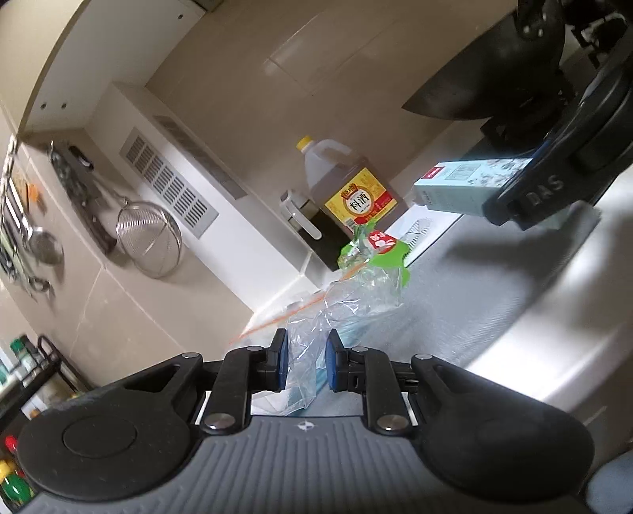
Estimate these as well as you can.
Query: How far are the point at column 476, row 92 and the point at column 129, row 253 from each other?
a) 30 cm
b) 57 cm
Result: b
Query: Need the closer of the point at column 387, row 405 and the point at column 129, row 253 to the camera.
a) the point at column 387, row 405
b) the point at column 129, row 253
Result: a
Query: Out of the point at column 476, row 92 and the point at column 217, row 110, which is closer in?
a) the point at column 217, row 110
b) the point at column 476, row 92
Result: b
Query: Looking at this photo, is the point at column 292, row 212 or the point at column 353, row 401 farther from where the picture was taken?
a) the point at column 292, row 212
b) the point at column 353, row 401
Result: a
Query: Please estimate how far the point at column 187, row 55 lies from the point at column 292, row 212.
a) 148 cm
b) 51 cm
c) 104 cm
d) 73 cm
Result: b
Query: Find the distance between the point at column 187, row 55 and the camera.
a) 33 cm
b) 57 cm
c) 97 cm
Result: b
